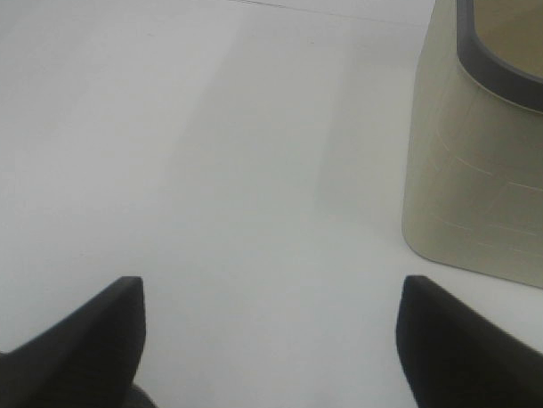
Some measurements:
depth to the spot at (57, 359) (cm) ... 7.8
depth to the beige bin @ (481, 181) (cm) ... 32.2
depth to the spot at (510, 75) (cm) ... 25.5
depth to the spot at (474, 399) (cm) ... 8.4
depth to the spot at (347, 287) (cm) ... 39.7
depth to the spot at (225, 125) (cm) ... 51.1
